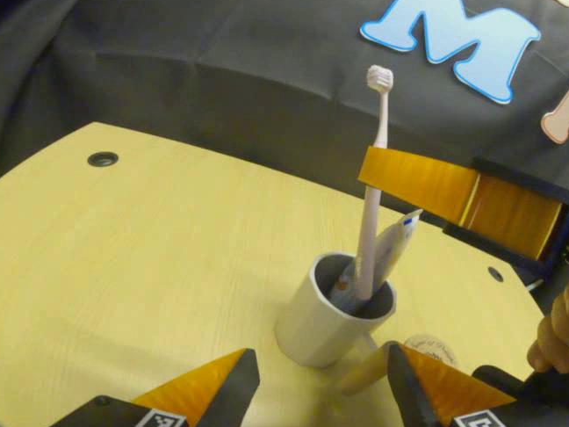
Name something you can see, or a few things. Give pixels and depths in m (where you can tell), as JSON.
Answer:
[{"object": "pink toothbrush", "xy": [371, 190]}, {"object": "wooden desktop", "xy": [116, 261], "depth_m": 0.261}, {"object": "round coaster", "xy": [431, 344], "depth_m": 0.295}, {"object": "toothpaste tube", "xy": [390, 248], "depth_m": 0.178}, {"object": "white cup", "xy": [320, 323], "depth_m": 0.197}]

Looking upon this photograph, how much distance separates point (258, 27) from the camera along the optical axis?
41.9 centimetres

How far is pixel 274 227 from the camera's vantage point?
1.340 feet

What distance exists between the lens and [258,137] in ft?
1.806

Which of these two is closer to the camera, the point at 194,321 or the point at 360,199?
the point at 194,321

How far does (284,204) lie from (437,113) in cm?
37.5

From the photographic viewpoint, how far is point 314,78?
0.474 meters

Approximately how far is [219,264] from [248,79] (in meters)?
0.396

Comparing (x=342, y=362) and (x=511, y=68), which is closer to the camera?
(x=342, y=362)

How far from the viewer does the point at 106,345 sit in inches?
7.13

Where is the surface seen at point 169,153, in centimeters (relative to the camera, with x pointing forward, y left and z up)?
(49.9, 22.4, 13.2)

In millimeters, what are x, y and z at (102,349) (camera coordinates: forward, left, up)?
(176, 163, -124)

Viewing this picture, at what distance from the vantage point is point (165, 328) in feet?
0.728

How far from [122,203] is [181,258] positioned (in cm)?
13.4

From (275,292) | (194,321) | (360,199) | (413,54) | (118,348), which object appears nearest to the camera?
(118,348)

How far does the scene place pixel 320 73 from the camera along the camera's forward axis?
467 millimetres

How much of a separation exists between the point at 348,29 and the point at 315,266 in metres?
0.488

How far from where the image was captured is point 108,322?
7.92 inches
